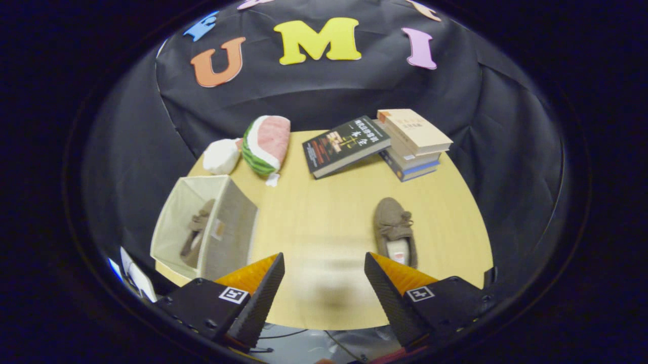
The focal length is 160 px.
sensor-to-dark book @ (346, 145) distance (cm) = 48.2
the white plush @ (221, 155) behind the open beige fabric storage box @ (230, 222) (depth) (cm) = 19.5
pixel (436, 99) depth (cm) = 60.4
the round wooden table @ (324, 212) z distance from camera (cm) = 41.7
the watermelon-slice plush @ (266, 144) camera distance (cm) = 46.9
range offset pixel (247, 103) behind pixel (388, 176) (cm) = 15.7
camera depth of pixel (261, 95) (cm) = 62.6
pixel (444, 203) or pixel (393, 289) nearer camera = pixel (393, 289)
